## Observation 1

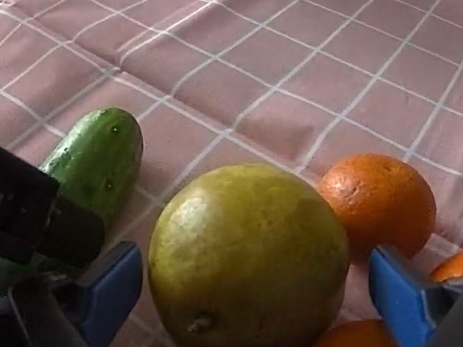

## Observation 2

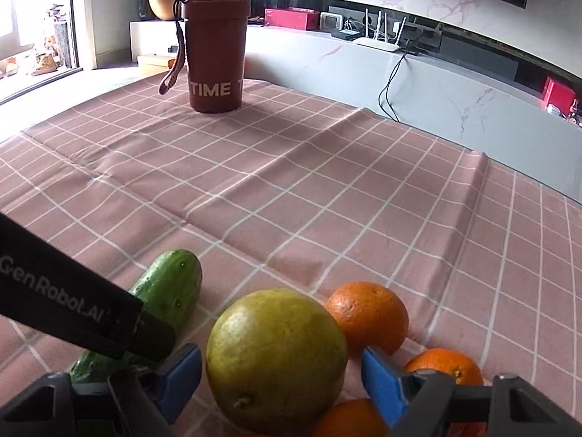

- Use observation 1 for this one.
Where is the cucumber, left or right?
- left
